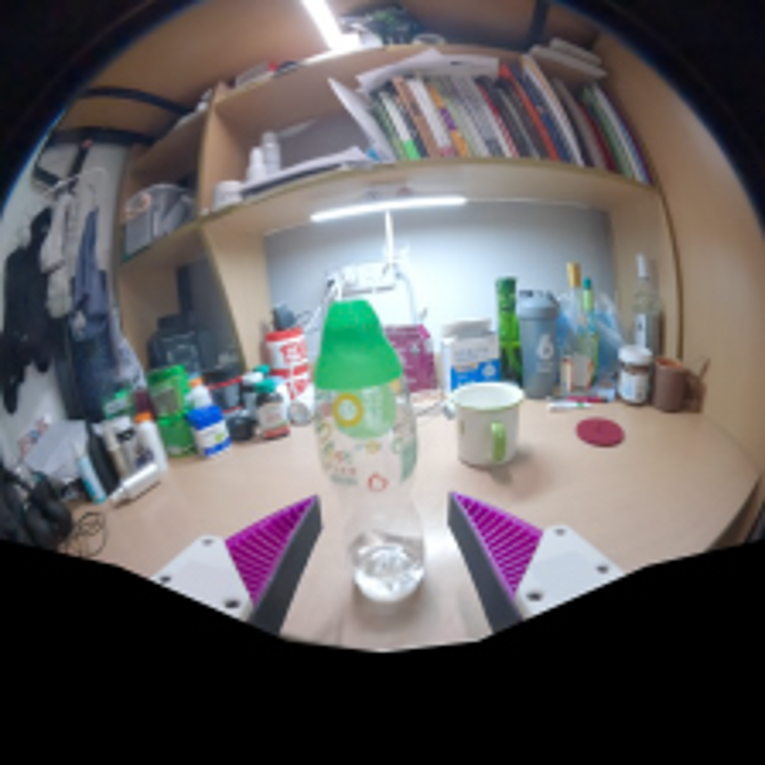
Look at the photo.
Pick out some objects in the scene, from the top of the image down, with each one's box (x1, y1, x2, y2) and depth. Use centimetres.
green cylindrical can: [495, 277, 523, 382]; 60.5 cm
gray shaker bottle: [516, 290, 560, 400]; 50.4 cm
clear bottle with green cap: [314, 301, 423, 601]; 16.0 cm
white mug: [451, 382, 526, 468]; 34.6 cm
red round coaster: [577, 417, 625, 447]; 38.3 cm

